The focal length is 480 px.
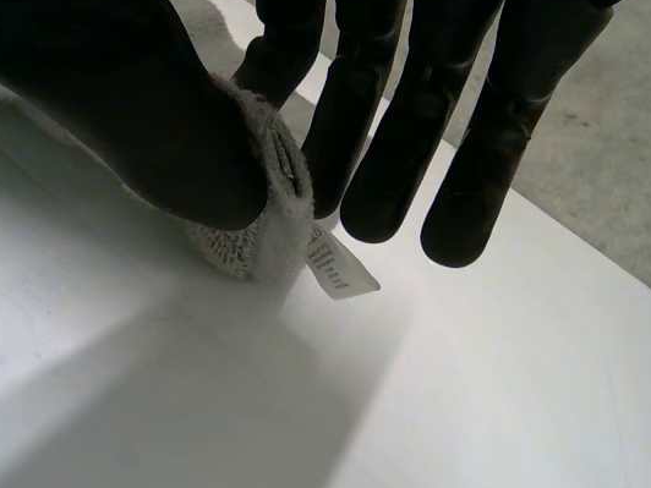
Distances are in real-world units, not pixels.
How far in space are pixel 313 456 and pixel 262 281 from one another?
0.265 ft

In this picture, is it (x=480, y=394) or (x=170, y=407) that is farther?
(x=480, y=394)

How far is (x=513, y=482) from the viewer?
8.21 inches

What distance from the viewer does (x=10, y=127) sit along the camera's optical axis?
206 millimetres

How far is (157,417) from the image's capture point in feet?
0.475

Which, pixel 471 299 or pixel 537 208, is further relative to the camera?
pixel 537 208

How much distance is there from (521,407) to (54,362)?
22.2 centimetres

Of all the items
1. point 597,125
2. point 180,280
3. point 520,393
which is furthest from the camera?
point 597,125

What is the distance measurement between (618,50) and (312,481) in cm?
59.3

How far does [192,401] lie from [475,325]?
0.189 meters

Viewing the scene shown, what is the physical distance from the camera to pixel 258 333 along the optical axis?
195 millimetres

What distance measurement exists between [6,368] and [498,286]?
307 mm

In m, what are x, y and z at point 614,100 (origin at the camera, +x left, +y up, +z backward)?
(-0.332, 0.164, -0.569)

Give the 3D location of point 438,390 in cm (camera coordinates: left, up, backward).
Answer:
(-5.3, -6.9, -22.7)

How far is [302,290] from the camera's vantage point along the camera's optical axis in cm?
23.0

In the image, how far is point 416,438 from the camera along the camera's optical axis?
0.197 m

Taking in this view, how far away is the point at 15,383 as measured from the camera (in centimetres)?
13.1

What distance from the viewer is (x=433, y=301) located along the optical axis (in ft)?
0.937

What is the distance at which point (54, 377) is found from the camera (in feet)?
0.452

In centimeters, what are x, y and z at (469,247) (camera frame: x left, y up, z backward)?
(-3.6, -0.1, -12.3)

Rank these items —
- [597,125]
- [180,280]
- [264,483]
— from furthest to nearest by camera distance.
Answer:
[597,125]
[180,280]
[264,483]

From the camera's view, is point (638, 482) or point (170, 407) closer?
point (170, 407)

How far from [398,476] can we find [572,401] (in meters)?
0.161
